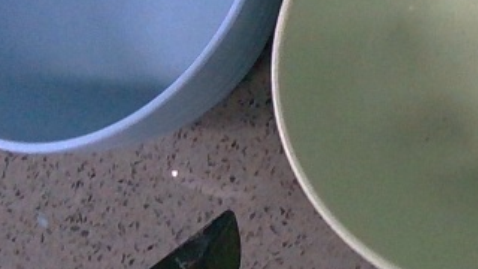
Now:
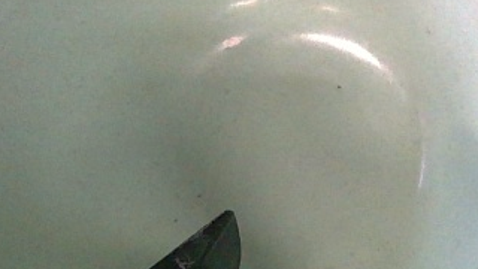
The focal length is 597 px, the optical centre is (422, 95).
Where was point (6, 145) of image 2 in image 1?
[319, 61]
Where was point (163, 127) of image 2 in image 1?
[411, 61]
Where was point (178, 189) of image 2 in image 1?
[420, 114]
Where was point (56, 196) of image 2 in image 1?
[347, 107]
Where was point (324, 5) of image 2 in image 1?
out of view
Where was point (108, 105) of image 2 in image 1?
[377, 38]
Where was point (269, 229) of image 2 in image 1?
out of view
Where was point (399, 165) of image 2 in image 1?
out of view
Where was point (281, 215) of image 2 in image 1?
out of view
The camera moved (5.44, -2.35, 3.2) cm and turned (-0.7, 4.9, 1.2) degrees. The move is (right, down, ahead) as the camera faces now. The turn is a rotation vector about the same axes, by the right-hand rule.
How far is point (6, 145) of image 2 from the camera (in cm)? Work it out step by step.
Same point in image 1: (319, 61)
Lens distortion: too large to triangulate
Estimated depth ≈ 14.3 cm
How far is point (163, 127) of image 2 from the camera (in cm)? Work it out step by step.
Same point in image 1: (411, 61)
Lens distortion: small
With the camera's turn undone = (411, 61) rotated by (0.7, -4.9, -1.2) degrees = (359, 54)
Parallax in x = 359 - 163 = 196 px
Pixels from centre = 359 - 422 = -63 px
Depth = (focal length · move right - pixels from centre · move ahead) / parallax = (597 · 5.44 - (-63) · 3.2) / 196 = (3247.68 - (-201.6)) / 196 = 3449.28 / 196 = 17.6 cm
